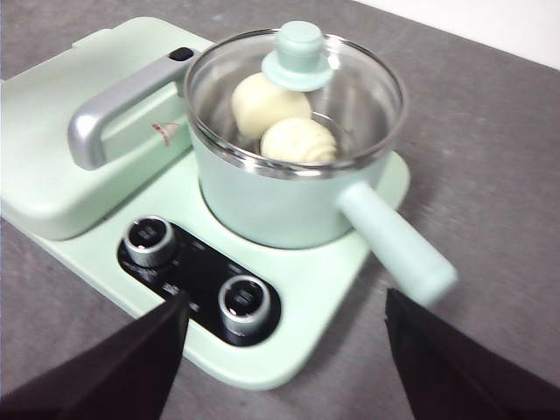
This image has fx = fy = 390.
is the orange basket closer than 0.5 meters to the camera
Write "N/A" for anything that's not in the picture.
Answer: N/A
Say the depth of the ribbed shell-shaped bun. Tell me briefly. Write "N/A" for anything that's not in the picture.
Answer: Its depth is about 0.285 meters.
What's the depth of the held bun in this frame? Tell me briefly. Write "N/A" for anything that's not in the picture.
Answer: N/A
